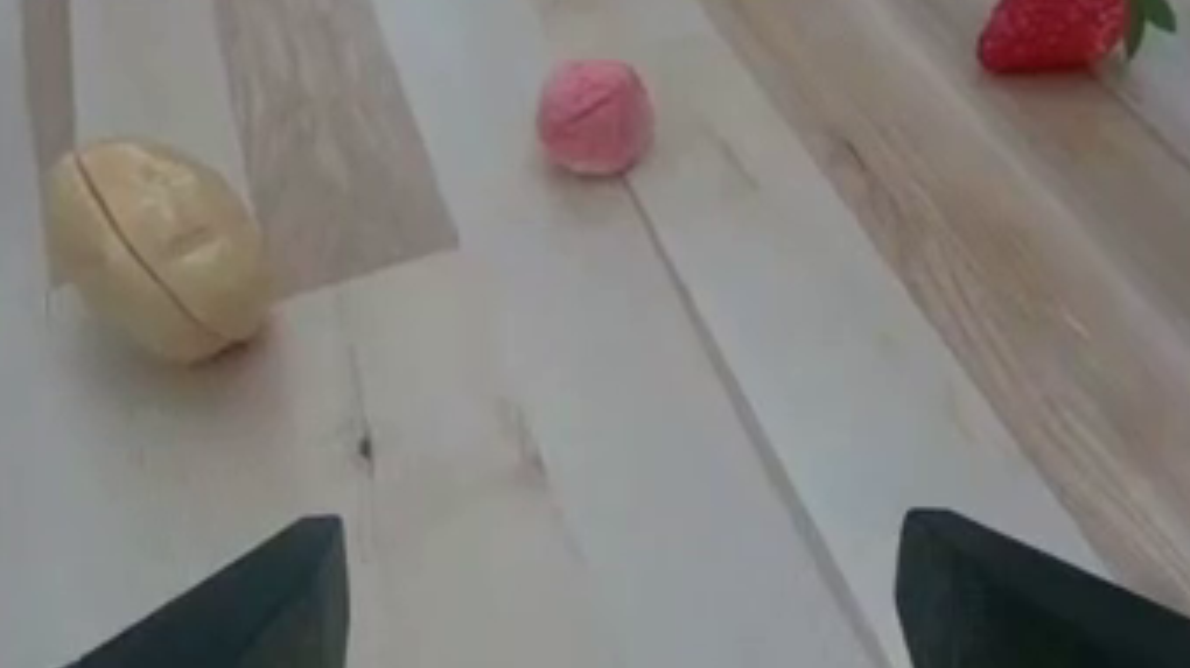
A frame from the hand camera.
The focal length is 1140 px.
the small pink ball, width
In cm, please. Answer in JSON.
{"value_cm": 2.7}
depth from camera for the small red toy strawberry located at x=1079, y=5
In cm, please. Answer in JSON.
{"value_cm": 27.0}
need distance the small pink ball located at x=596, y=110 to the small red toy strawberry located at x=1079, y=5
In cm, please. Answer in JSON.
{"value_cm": 11.9}
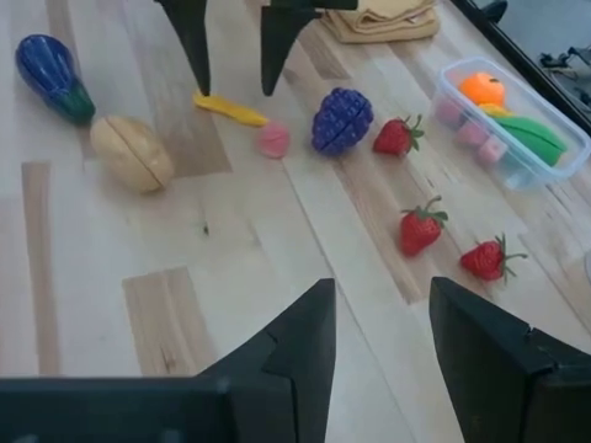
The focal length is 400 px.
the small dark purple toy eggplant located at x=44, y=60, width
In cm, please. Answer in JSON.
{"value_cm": 3.4}
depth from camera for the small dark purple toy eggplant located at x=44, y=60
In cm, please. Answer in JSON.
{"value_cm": 28.2}
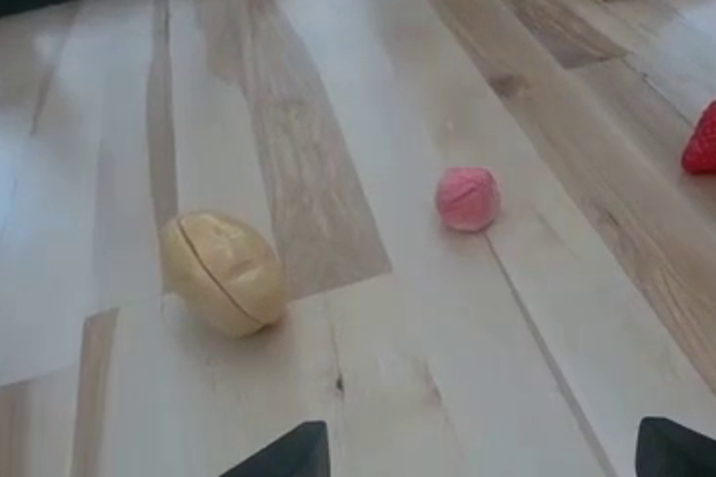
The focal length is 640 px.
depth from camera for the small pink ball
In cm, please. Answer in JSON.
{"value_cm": 27.1}
